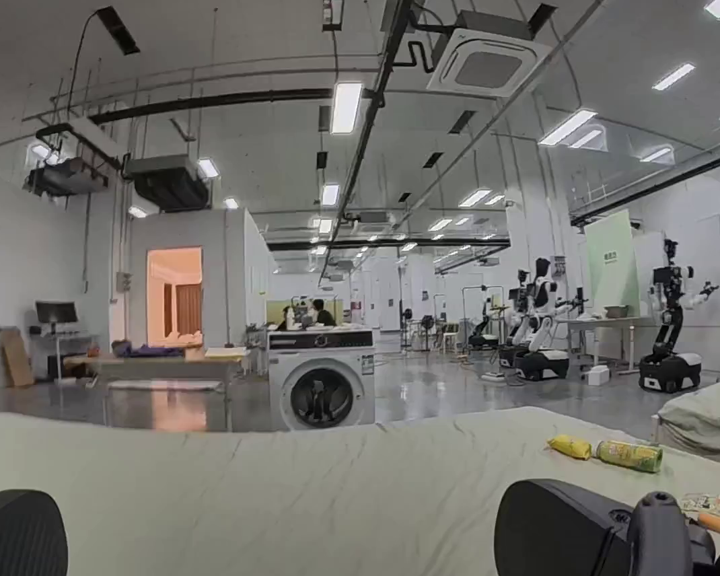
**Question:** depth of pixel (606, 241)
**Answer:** Approximately 5.05 m

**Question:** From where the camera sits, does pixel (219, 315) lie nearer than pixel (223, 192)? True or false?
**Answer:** True

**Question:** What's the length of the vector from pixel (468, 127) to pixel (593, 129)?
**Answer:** Approximately 3.32 m

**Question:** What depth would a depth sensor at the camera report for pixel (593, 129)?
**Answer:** Approximately 8.13 m

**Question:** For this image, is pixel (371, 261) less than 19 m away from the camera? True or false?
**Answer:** True

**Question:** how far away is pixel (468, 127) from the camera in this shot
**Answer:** Approximately 8.73 m

